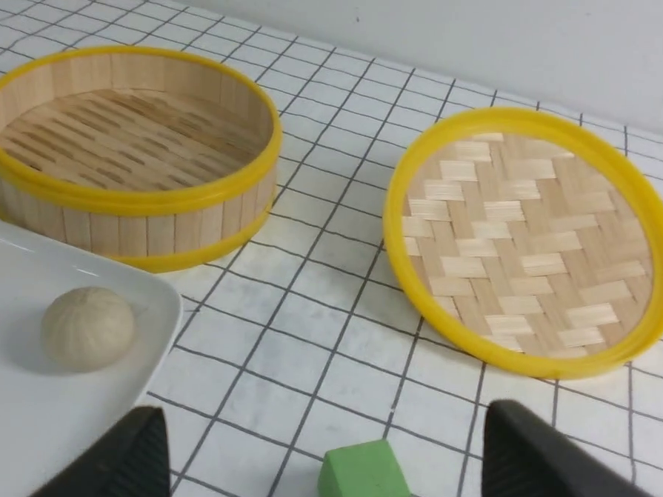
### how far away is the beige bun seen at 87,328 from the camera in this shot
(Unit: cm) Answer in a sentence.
The distance between the lens and the beige bun seen at 87,328 is 38.1 centimeters.

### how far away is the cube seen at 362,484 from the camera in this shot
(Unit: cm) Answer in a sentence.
The distance between the lens and the cube seen at 362,484 is 33.3 centimeters.

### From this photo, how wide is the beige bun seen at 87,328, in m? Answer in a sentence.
The true width of the beige bun seen at 87,328 is 0.052 meters.

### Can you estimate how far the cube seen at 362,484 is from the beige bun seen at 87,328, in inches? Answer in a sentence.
The distance from the beige bun seen at 87,328 to the cube seen at 362,484 is 6.9 inches.

